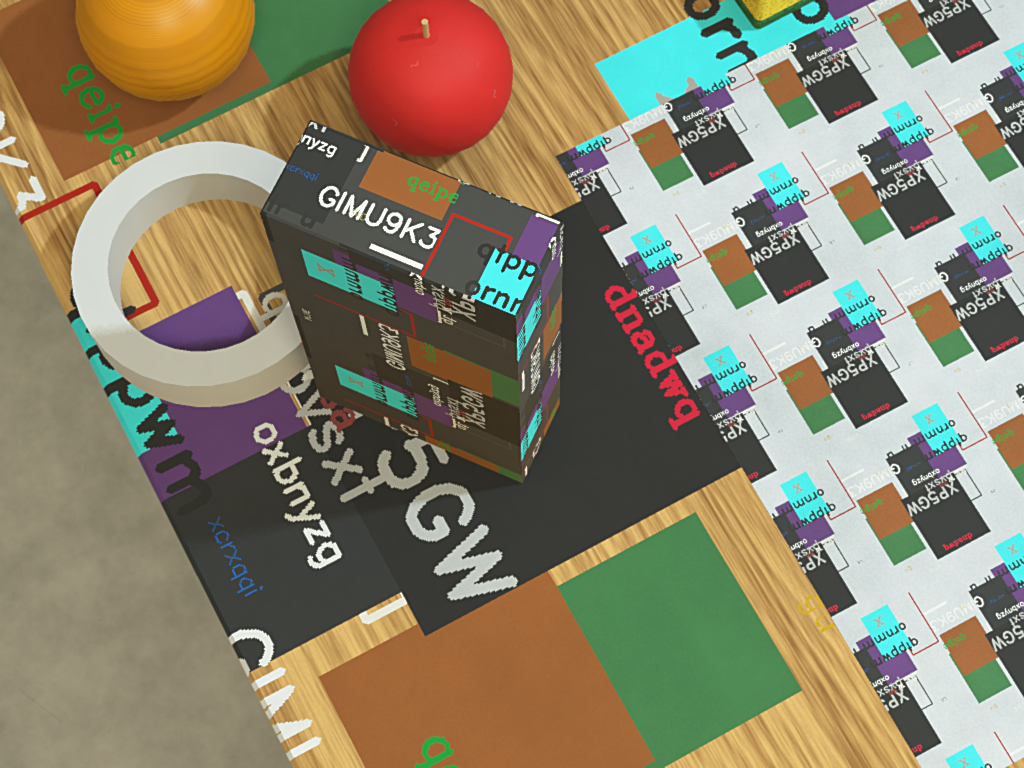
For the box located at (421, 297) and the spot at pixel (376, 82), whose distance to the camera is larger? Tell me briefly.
The spot at pixel (376, 82) lies farther out.
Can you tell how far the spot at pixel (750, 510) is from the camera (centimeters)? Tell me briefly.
That's 73.9cm.
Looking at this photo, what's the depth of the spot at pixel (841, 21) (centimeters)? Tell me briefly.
The camera is 81.1cm from the spot at pixel (841, 21).
